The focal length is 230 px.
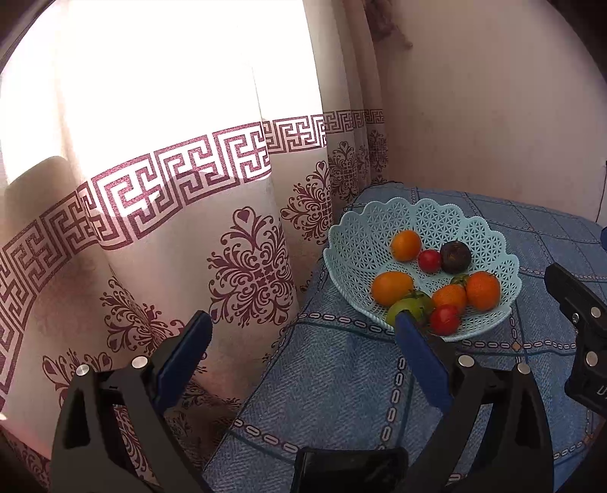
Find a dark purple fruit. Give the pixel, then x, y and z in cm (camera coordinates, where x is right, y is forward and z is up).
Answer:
(455, 256), at (17.8, 22.8, -1.0)

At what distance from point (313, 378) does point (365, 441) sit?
0.069m

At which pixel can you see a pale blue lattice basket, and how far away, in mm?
(379, 227), 295 mm

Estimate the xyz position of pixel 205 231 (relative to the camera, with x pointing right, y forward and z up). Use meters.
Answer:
(-0.079, 0.181, 0.014)

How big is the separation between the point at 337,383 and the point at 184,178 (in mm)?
200

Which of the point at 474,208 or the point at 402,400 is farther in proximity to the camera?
the point at 474,208

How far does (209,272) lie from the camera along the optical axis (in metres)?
0.191

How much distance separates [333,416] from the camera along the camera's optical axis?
0.142m

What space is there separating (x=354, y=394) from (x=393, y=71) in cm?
116.7

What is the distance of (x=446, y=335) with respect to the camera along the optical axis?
15.5cm

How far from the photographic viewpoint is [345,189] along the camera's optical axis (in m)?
0.516

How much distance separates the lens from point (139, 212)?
11.9 centimetres

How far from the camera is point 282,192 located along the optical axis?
34.0 cm

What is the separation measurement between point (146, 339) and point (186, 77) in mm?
255

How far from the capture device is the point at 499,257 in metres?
0.193

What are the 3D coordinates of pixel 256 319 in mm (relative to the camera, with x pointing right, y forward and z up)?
(-50, 248, -78)

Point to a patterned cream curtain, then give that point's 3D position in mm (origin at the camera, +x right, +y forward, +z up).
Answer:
(171, 189), at (-93, 146, 42)

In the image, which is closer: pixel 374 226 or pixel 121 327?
pixel 121 327

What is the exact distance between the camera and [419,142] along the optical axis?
0.914 m

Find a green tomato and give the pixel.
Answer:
(408, 305)

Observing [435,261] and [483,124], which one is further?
[483,124]
